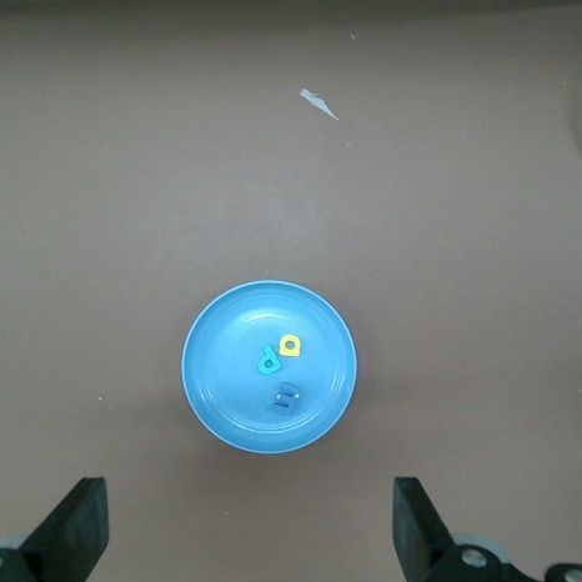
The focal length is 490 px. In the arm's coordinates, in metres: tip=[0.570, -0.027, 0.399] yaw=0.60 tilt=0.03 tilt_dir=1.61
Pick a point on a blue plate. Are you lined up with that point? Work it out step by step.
Blue plate: at (266, 400)
Going straight down, the gripper lands at: (268, 338)
Gap right in the image ≈ -0.004 m
Gap up in the image ≈ -0.073 m
Image right, in the arm's axes = (cos(yaw), sin(yaw)) = (cos(0.60), sin(0.60)) = (0.825, 0.565)
Image up, in the arm's axes = (-sin(yaw), cos(yaw)) = (-0.565, 0.825)
Move = gap right · image right + gap up · image up = -0.004 · (0.825, 0.565) + (-0.073) · (-0.565, 0.825) = (0.038, -0.062) m
Goal = tip + move = (0.570, -0.027) + (0.038, -0.062) = (0.608, -0.089) m
Length of the move = √(0.038² + (-0.062)²) = 0.073 m
Lined up (within 0.02 m)? 0.073 ≥ 0.02, so no
